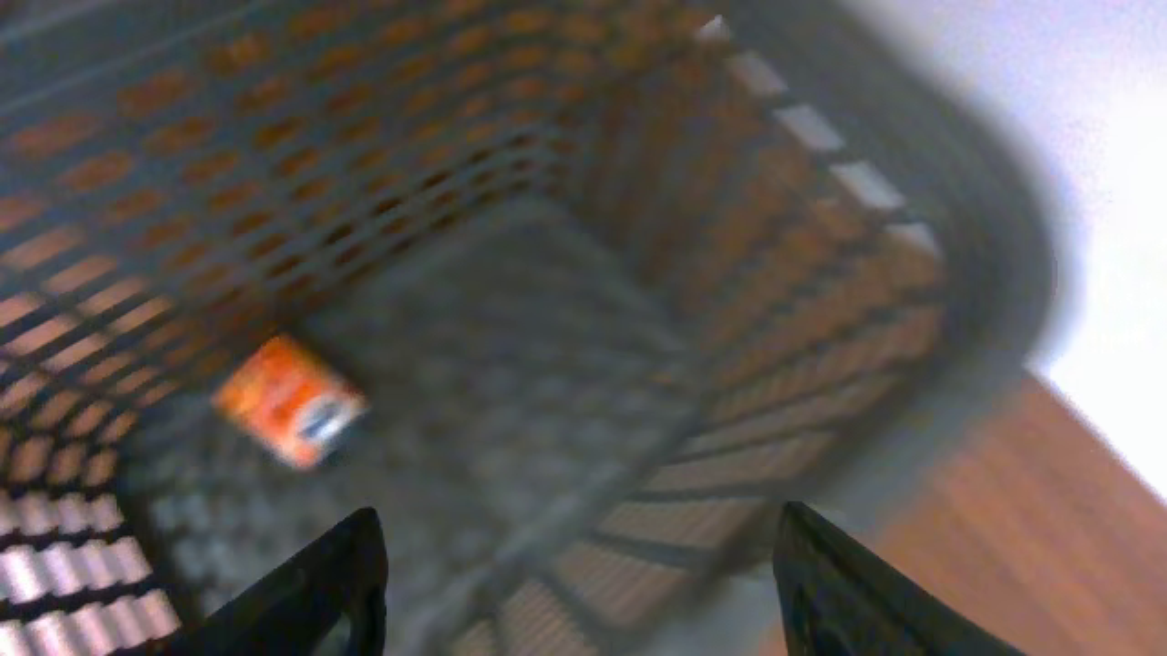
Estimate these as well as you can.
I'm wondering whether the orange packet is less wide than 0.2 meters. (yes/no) Yes
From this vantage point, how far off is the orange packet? 0.367 meters
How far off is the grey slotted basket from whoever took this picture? 0.413 meters
